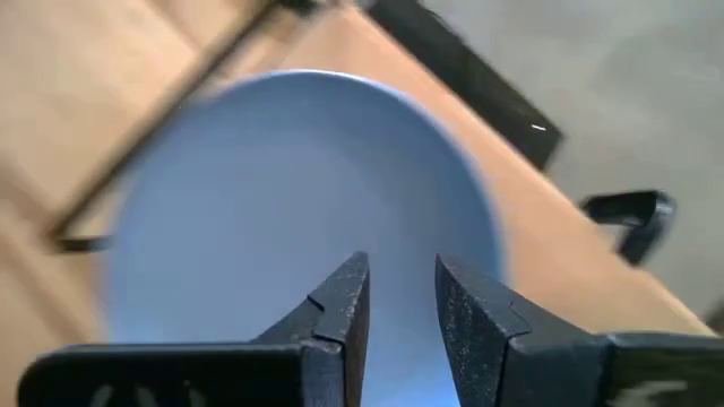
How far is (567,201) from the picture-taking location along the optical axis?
191 millimetres

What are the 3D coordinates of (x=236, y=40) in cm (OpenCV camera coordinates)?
(-13.5, -16.8, 37.3)

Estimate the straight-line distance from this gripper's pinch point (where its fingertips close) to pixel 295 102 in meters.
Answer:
0.093

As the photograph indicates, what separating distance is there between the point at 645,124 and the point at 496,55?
1.667 ft

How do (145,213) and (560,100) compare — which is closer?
(145,213)

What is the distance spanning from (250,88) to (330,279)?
0.111 metres

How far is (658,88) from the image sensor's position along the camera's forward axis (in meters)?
1.132

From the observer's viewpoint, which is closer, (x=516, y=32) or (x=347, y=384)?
(x=347, y=384)

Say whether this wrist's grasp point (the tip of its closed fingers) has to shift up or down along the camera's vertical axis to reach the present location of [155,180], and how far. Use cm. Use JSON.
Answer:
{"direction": "up", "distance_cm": 3.0}

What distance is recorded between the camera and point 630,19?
3.785 ft

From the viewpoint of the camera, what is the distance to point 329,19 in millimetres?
207

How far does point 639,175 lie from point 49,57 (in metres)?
1.389

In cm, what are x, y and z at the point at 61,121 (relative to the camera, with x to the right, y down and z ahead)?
(-32.9, -8.8, 38.7)

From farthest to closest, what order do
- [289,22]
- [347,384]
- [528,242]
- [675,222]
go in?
[675,222] > [289,22] > [528,242] > [347,384]

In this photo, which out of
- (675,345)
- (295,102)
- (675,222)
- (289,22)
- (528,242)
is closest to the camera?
(675,345)

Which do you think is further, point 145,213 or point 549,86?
point 549,86

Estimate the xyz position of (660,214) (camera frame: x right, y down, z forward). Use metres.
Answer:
(0.223, 0.008, 0.278)

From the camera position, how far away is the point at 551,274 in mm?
187

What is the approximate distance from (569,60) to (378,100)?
1265mm

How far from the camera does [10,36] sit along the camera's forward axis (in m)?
0.399

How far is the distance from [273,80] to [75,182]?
0.351m

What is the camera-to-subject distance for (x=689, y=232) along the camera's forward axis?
3.605 feet

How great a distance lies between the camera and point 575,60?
116.2 centimetres

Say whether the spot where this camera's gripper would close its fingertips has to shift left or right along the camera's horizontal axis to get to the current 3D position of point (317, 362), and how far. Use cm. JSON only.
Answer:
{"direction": "left", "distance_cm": 1.6}

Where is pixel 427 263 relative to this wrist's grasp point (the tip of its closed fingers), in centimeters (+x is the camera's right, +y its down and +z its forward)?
(1.6, 0.9, 5.8)

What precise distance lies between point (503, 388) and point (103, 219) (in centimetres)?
43.1

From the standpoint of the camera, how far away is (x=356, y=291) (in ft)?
0.250
